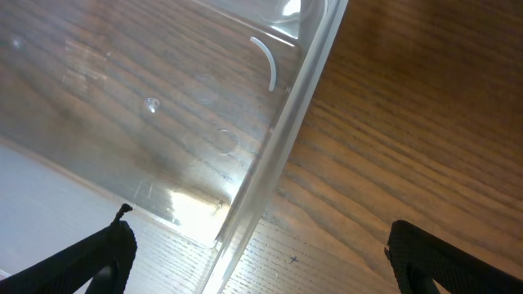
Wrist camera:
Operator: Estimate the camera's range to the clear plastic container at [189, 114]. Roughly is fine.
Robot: The distance from the camera to the clear plastic container at [189, 114] comes out to 19 centimetres.
